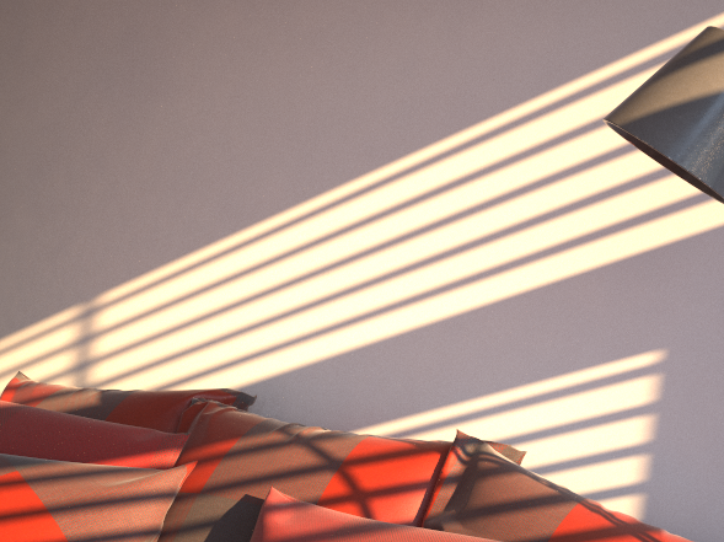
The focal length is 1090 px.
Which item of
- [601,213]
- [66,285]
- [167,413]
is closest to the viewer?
[601,213]

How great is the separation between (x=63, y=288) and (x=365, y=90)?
108 cm

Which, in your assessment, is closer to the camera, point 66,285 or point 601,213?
point 601,213

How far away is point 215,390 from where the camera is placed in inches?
93.5

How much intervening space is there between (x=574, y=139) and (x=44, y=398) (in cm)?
134

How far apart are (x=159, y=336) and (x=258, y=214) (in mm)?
427

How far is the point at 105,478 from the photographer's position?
1.97 m

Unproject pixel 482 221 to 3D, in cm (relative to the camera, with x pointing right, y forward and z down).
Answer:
(24, 217, -9)

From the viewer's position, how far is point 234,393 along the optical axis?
237 centimetres

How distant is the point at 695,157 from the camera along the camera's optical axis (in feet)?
4.29

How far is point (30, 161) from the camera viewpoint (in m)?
3.10

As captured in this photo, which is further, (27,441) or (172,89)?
(172,89)

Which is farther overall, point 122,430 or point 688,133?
point 122,430

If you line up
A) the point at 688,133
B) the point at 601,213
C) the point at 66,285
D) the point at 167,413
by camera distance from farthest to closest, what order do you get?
the point at 66,285, the point at 167,413, the point at 601,213, the point at 688,133

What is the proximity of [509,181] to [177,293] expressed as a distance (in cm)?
93

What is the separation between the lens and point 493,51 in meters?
2.21

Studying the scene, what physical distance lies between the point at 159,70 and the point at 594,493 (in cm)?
155

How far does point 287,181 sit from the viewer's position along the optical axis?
2498 mm

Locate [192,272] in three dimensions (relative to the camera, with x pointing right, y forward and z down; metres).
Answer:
(-0.41, 2.65, 0.00)

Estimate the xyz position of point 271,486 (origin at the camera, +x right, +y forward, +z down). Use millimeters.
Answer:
(-165, 1945, 390)

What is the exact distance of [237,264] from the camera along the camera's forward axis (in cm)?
256

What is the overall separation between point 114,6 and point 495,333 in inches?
57.9

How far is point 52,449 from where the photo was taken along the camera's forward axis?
6.99 feet
